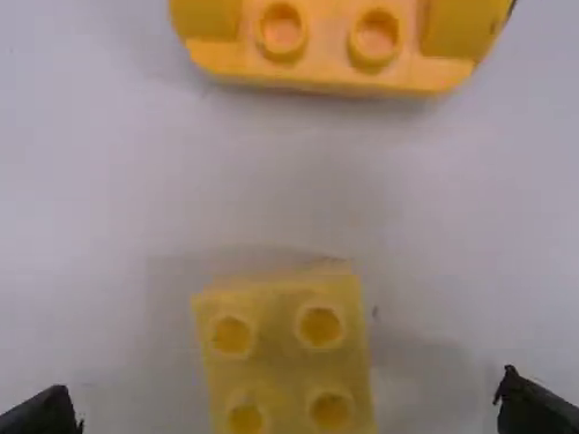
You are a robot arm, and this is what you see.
**Question:** Give the vertical distance between the gripper's pointing direction and the pale yellow four-stud block located at column 286, row 365 in the hand-mounted camera view. [millimeters] Reply in plain English.
**Answer:** It's 14 mm up.

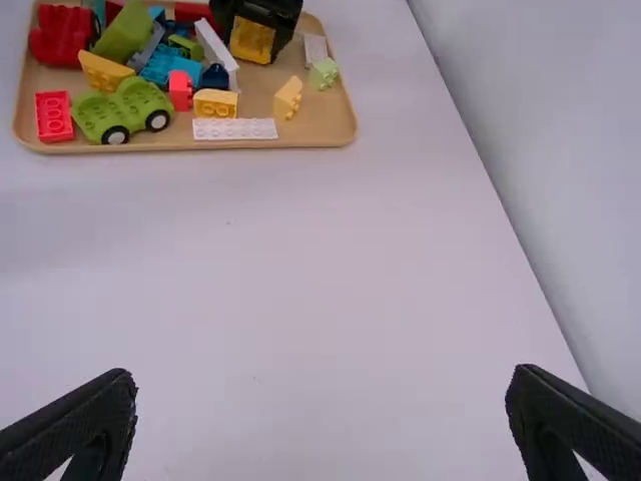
**Question:** Give the vertical distance between the gripper's pointing direction and the green car located at column 126, row 109 in the hand-mounted camera view. [millimeters] Reply in plain English.
**Answer:** It's 21 mm up.

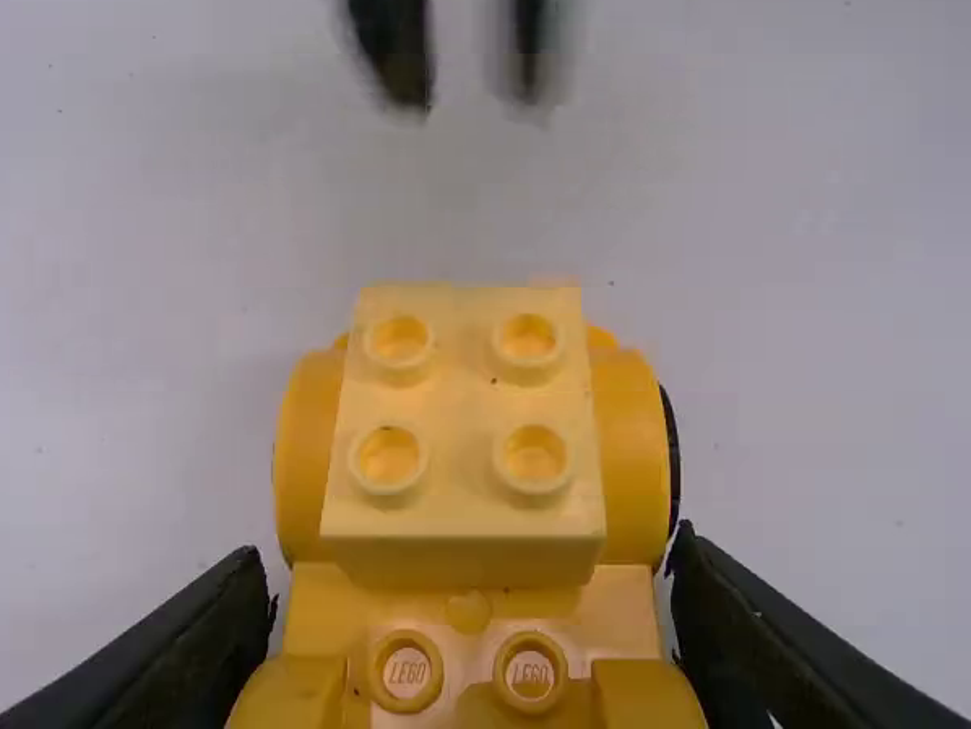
**Question:** Give the vertical distance between the gripper's pointing direction and the pale yellow brick located at column 465, row 388 in the hand-mounted camera view. [millimeters] Reply in plain English.
**Answer:** It's 33 mm up.

